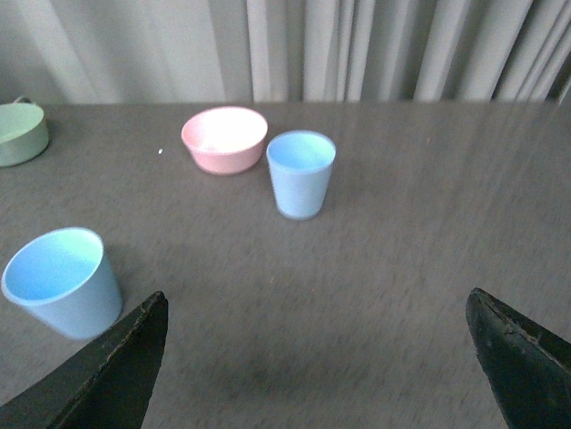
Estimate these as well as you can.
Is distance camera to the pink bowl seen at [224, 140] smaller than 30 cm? no
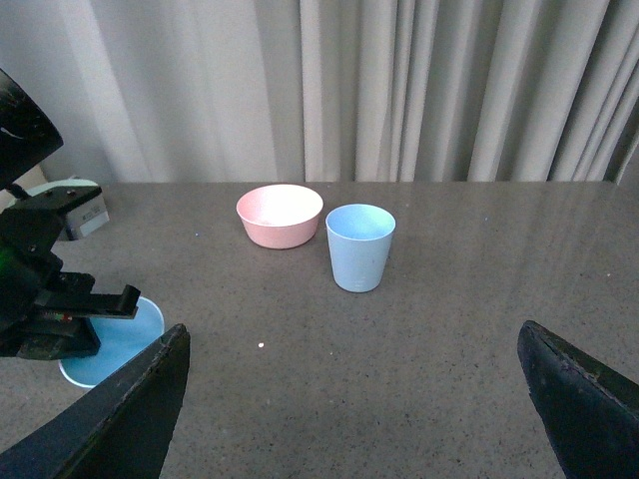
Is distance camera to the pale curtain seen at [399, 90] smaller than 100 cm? yes
